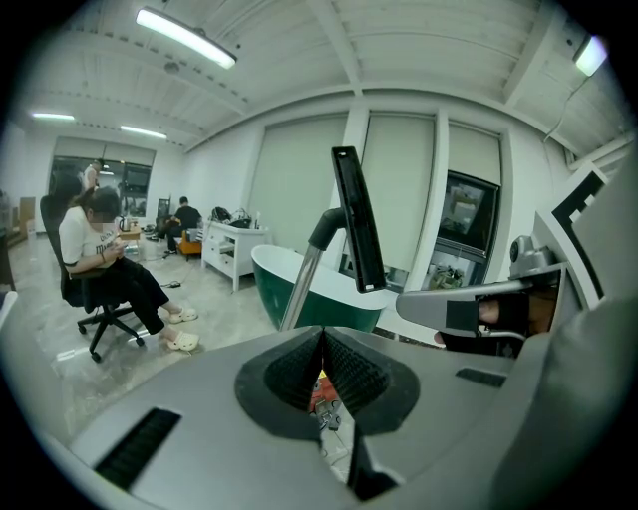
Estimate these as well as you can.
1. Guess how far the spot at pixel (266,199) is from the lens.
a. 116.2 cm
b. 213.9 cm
b
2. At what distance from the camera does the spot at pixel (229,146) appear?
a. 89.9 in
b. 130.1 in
a
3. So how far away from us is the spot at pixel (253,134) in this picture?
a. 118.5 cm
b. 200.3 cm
b
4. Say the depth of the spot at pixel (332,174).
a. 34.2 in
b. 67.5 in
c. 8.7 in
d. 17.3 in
b
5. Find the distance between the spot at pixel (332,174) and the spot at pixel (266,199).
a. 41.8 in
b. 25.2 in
a
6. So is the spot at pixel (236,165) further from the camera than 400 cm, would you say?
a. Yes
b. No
b
